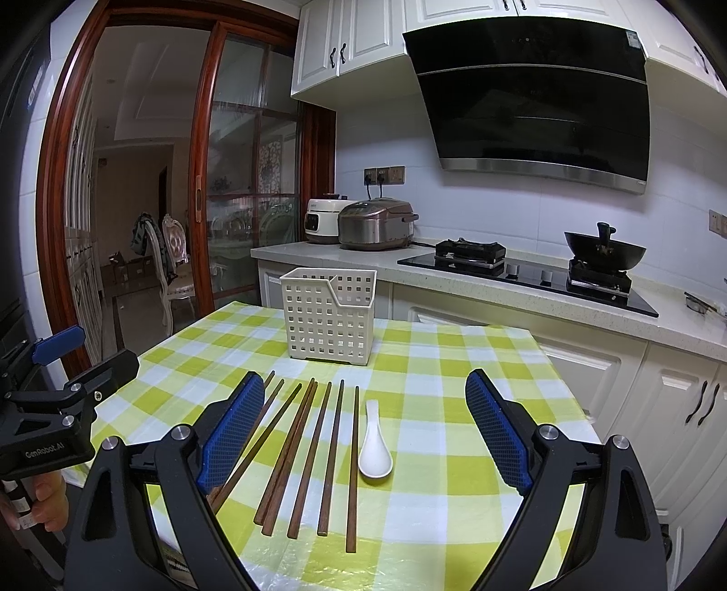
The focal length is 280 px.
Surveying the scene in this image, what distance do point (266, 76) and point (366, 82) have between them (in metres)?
0.632

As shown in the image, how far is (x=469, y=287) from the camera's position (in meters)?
0.658

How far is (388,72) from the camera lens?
0.936 metres

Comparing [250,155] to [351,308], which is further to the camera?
[250,155]

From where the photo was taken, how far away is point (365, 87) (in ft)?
3.610

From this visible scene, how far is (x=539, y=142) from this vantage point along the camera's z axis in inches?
30.21

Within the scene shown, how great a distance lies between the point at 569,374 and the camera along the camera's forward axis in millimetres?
544

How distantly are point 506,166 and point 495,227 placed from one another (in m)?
0.282

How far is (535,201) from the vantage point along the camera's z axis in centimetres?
96.5

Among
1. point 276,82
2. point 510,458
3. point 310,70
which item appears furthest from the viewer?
point 276,82

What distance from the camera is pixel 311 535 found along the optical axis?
178mm

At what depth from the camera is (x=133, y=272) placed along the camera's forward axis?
158.87 inches

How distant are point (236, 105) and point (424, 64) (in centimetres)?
96.1

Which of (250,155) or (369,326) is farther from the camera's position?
(250,155)

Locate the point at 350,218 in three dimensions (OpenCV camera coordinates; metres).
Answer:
(-0.061, -0.330, 1.100)

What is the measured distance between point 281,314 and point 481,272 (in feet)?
1.862

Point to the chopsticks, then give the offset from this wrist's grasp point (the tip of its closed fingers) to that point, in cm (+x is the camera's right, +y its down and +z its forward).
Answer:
(312,449), offset (-6.1, 13.3, 15.5)

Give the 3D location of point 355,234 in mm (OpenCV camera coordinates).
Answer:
(-43, -265, 1111)
